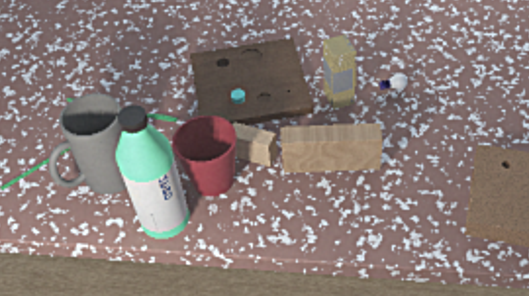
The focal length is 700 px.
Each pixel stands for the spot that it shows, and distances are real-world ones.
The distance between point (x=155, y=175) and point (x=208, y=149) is 15.2 cm.
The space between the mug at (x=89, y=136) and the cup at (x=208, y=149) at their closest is 6.1 cm.
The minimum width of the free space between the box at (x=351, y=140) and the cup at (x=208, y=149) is 5.7 cm.
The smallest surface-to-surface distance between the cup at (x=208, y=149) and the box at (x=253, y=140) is 1.1 cm.
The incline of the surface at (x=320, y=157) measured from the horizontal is 90 deg.
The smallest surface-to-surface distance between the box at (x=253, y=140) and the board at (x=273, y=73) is 3.0 cm.
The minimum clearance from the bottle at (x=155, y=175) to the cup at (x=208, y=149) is 1.2 cm.
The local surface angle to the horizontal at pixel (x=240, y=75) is 1 deg.
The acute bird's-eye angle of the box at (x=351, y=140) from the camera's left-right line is 1 deg.
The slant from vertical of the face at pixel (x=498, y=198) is 90 deg.
